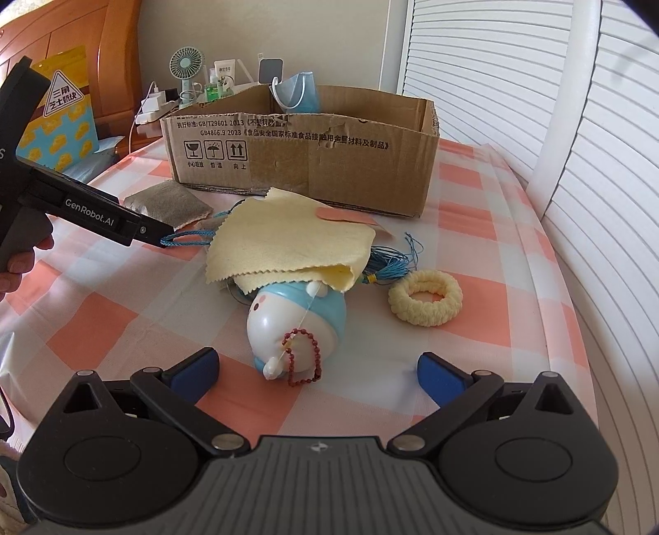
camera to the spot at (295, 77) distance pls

The camera sees the spot at (295, 77) at a depth of 33.2 centimetres.

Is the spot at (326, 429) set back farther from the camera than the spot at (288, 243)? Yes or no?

no

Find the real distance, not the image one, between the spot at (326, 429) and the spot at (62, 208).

The Euclidean distance from the spot at (326, 429) to the spot at (62, 208) measures 17.9 centimetres.

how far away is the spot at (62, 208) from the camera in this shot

The camera is separated from the spot at (62, 208) by 12.1 centimetres.

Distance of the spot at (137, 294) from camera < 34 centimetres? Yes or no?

yes

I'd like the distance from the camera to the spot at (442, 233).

From the lens, the spot at (442, 233) is about 23.7 centimetres away.

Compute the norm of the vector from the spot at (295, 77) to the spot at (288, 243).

The segment joining the spot at (295, 77) and the spot at (288, 243) has a length of 29.9 centimetres.

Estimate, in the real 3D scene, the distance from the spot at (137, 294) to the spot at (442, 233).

The distance from the spot at (137, 294) to the spot at (442, 233) is 23.3 centimetres.

